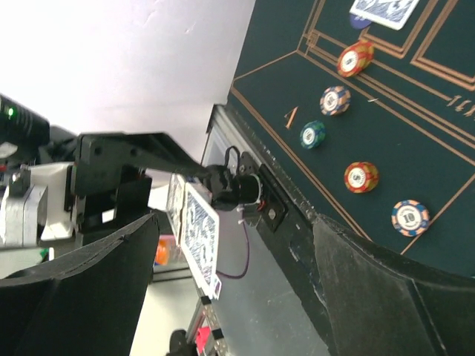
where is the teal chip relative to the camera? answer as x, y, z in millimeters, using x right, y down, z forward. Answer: (118, -74, 459)
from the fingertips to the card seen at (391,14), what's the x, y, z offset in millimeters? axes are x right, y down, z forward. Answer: (190, -224, 203)
